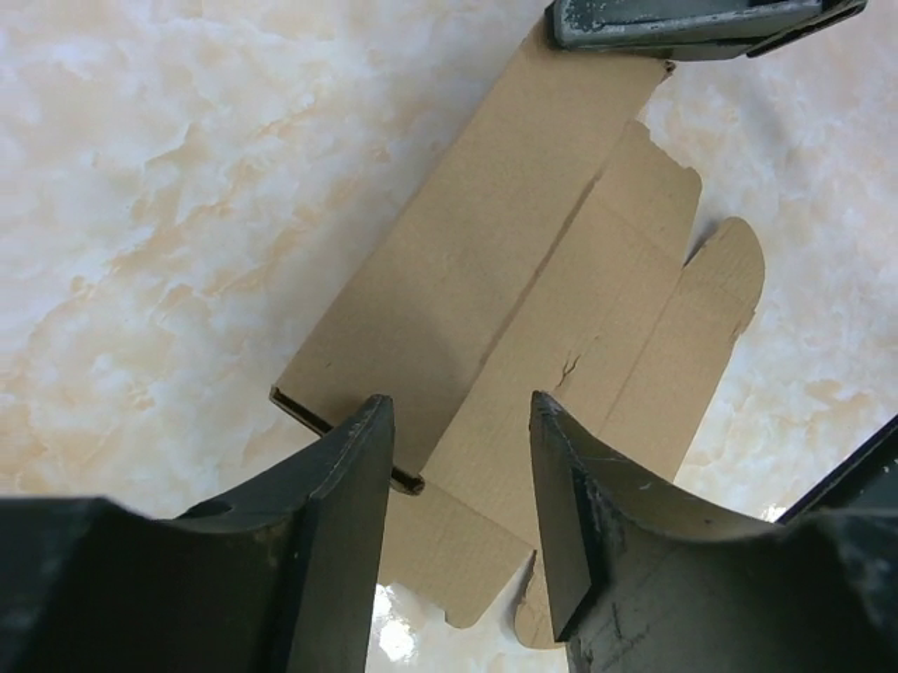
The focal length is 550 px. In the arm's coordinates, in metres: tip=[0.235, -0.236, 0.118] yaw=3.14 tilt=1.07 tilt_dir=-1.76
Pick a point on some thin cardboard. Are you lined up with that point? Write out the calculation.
Thin cardboard: at (531, 272)
Spot straight below the gripper: (446, 409)
Gap right in the image ~ 0.029 m
Gap up in the image ~ 0.044 m
Image right, in the arm's axes = (cos(yaw), sin(yaw)) = (cos(3.14), sin(3.14)) = (-1.000, 0.002)
Image up, in the arm's axes = (-sin(yaw), cos(yaw)) = (-0.002, -1.000)
Move = gap right * image right + gap up * image up = 0.029 * (-1.000, 0.002) + 0.044 * (-0.002, -1.000) = (-0.029, -0.044) m
Target = tip + move = (0.235, -0.236) + (-0.029, -0.044) = (0.206, -0.280) m
Distance to move = sqrt((-0.029)**2 + (-0.044)**2) = 0.053 m
Lined up (within 0.02 m)? 0.053 >= 0.02, so no
